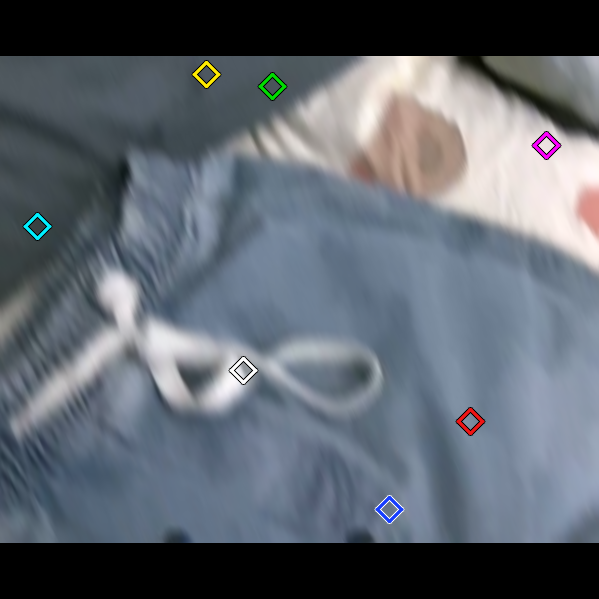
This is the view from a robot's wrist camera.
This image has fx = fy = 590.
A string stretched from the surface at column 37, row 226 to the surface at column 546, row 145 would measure 382mm.
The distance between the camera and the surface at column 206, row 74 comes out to 337mm.
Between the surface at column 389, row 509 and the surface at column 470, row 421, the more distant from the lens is the surface at column 470, row 421.
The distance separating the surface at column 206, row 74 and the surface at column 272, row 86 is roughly 57mm.
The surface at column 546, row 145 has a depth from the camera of 439mm.
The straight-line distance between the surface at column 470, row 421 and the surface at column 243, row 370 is 127mm.
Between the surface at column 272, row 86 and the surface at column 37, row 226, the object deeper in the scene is the surface at column 272, row 86.
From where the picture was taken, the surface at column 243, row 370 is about 283mm away.
